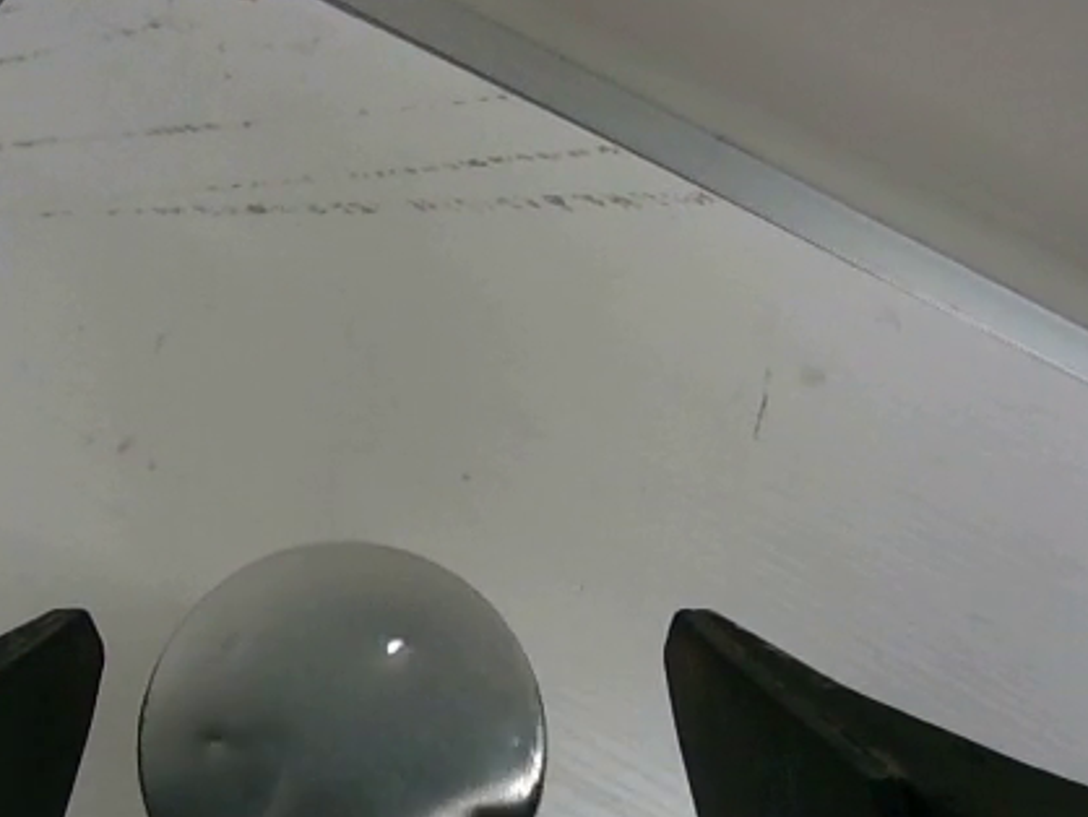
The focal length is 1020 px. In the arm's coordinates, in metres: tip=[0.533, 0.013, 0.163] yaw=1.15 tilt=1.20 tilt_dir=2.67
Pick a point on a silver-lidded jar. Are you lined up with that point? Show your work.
Silver-lidded jar: pixel (344, 748)
Spot straight below the gripper: (377, 634)
Offset right in the image ≈ -0.005 m
Offset up in the image ≈ -0.018 m
Image right, in the arm's axes = (cos(yaw), sin(yaw)) = (cos(1.15), sin(1.15)) = (0.408, 0.913)
Image up, in the arm's axes = (-sin(yaw), cos(yaw)) = (-0.913, 0.408)
Move = offset right × image right + offset up × image up = -0.005 × (0.408, 0.913) + (-0.018) × (-0.913, 0.408) = (0.014, -0.012) m
New position = tip + move = (0.533, 0.013) + (0.014, -0.012) = (0.547, 0.001) m
Length of the move = √(0.014² + (-0.012)²) = 0.018 m
Lined up (within 0.02 m)? 0.018 < 0.02, so yes
